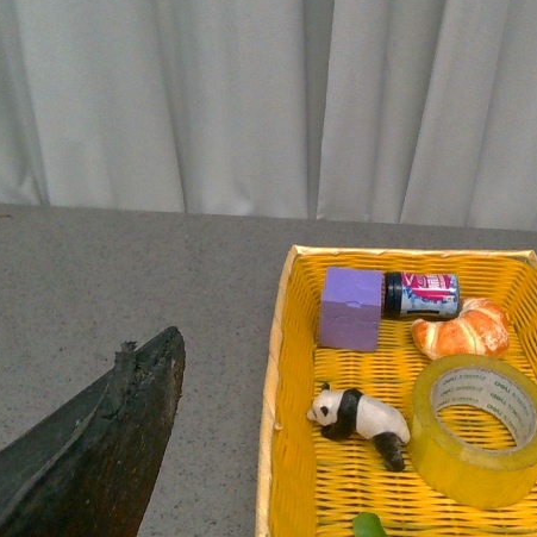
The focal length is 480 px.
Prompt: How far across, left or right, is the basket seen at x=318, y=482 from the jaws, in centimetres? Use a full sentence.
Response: In the left-right direction, the basket seen at x=318, y=482 is displaced from the claw by 2.3 cm to the left.

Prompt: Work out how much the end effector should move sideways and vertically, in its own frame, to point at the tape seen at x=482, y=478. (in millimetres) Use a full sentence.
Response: The alignment correction needed for the tape seen at x=482, y=478 in the gripper's frame is 93 mm to the right and 230 mm down.

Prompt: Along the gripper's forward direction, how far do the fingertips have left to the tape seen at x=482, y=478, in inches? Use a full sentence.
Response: Moving straight along its axis, the tool tip reaches the level of the tape seen at x=482, y=478 after 5.1 in.

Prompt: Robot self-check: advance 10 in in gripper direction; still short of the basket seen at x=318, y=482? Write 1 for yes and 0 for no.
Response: 0

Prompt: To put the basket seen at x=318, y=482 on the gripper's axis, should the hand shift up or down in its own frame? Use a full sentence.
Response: For pointing at the basket seen at x=318, y=482, the required vertical shift in the end effector's frame is down.

